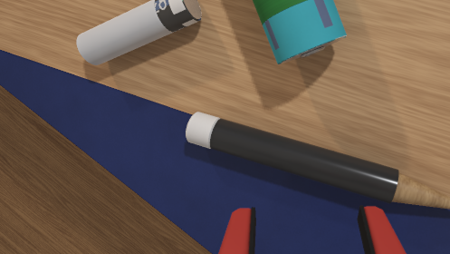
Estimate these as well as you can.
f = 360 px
Is the robot's tool lined up with the marker located at [314, 162], allowing 1cm of error? Format: JSON Answer: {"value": false}
how far is the battery located at [139, 26] away from the gripper tips
Report lengths in centimetres. Round it. Format: JSON Answer: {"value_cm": 12}
left/right distance from the fingertips to the point at [397, 84]
Report lengths in centimetres. Round it. Format: JSON Count left as positive. Answer: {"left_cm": -5}
Tell me the sideways distance I'd have to cover to line up with the point at [411, 113]. Report lengths in centimetres. Round it. Format: JSON Count left as positive. Answer: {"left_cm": -5}
How far does the hand have to reach forward to get level with the marker located at [314, 162] in centimetres? Round it. Format: JSON Answer: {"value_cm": 5}
